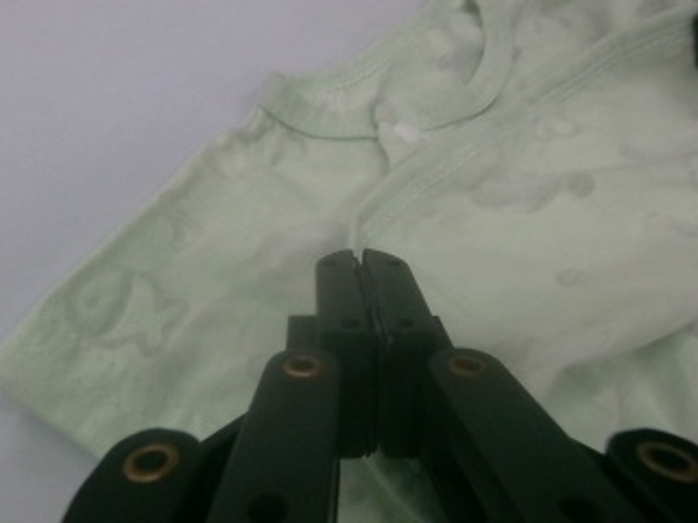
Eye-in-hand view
What's the depth to pixel (x=668, y=349) in cm? Format: JSON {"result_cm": 10.3}
Which is farther out, pixel (x=422, y=463) or pixel (x=195, y=151)? Format: JSON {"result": "pixel (x=195, y=151)"}
Roughly how far is pixel (x=9, y=306) from pixel (x=422, y=463) in the actual scene in cm? Format: JSON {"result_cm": 10.1}
depth from camera for pixel (x=14, y=500)
Answer in cm. Format: JSON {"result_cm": 8.9}
Depth estimate for pixel (x=46, y=266), please. Answer in cm. Format: JSON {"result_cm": 11.4}
Between pixel (x=317, y=332) and pixel (x=9, y=306), which is at greater depth? Format: JSON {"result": "pixel (x=9, y=306)"}
Checking: how far is pixel (x=14, y=500) from pixel (x=46, y=266) in cm? Format: JSON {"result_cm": 5.4}
